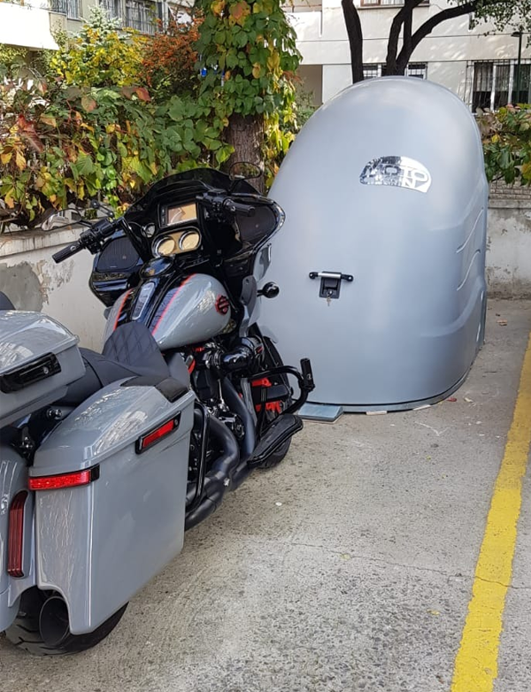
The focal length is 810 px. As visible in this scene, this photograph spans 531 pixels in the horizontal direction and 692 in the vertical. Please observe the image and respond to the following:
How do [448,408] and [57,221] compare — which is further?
[448,408]

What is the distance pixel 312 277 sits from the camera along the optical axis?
17.6 ft

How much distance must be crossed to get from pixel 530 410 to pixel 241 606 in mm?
3012

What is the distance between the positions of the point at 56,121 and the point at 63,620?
402 cm

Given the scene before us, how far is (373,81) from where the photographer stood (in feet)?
20.8

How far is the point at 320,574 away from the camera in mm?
3416

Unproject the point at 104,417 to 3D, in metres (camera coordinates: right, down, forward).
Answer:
(-0.50, 0.22, 2.52)

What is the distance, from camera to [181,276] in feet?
12.4

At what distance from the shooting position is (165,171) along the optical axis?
6.83 m

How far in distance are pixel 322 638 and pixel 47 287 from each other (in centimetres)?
362

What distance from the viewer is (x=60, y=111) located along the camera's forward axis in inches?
225

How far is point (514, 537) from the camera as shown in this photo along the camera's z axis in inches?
146

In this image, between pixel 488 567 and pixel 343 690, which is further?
pixel 488 567

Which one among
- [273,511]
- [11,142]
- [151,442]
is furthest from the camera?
[11,142]

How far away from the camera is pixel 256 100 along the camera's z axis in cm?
750

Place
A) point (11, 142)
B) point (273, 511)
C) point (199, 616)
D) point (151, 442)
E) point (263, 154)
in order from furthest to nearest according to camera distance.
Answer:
point (263, 154) → point (11, 142) → point (273, 511) → point (199, 616) → point (151, 442)

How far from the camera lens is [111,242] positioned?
405cm

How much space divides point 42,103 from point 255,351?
2924 millimetres

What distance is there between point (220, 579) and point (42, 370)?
1556 mm

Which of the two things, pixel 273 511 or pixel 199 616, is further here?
pixel 273 511

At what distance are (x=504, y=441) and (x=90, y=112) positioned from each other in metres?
3.76

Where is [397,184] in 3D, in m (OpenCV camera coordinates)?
(0.89, -1.09, 5.41)

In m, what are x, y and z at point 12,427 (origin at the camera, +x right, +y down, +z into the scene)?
(-0.77, 0.25, 2.46)
